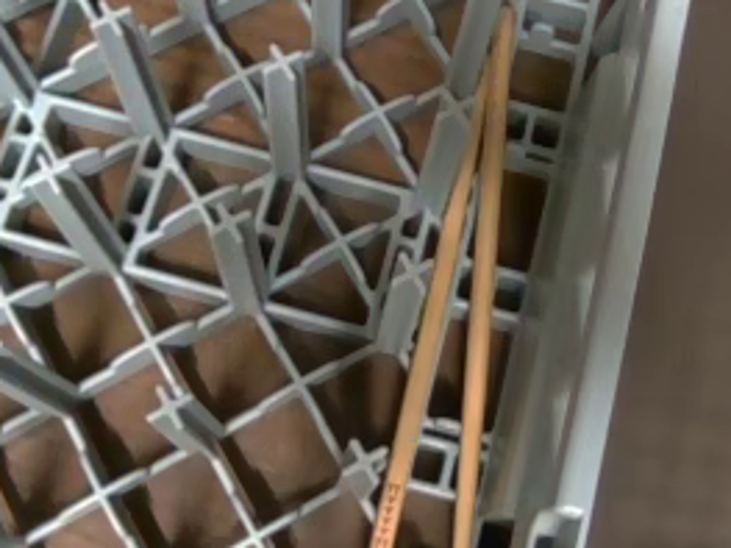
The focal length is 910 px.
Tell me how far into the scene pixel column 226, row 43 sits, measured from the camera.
36.7 centimetres
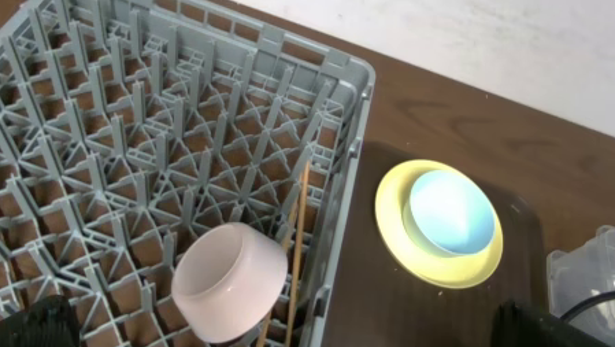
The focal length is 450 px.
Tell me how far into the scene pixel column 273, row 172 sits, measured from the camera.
58.9 centimetres
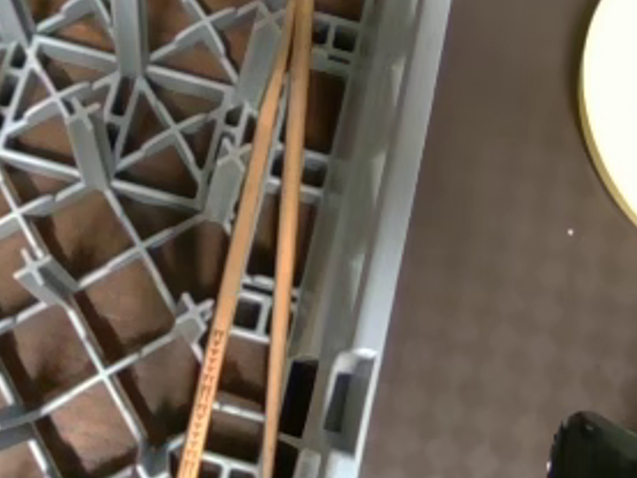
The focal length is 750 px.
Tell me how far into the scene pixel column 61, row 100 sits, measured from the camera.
31.2 centimetres
